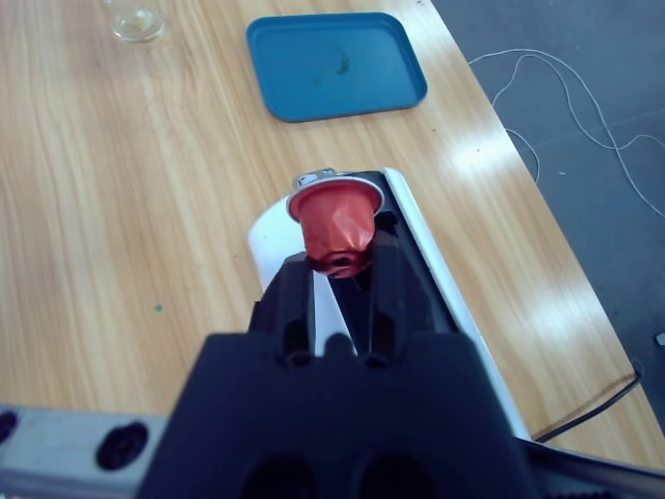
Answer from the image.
### depth of the surface at (319,157)
Measure in cm. Format: JSON
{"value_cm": 40.2}

### Please compare the surface at (516,219) and the surface at (549,401) and say which is nearer to the camera. Format: JSON
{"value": "surface at (549,401)"}

### From the camera, how far is the surface at (435,160)? Measure in cm. Format: JSON
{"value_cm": 43.4}

### Which of the two, the surface at (110,50) or the surface at (109,216), is further from the camera? Format: JSON
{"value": "surface at (110,50)"}

### Estimate the distance from the camera to the surface at (256,230). Measure in cm. Format: JSON
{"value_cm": 16.3}

### how far away is the surface at (319,157) from the surface at (109,216)
Measure in cm. Format: JSON
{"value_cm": 25.1}

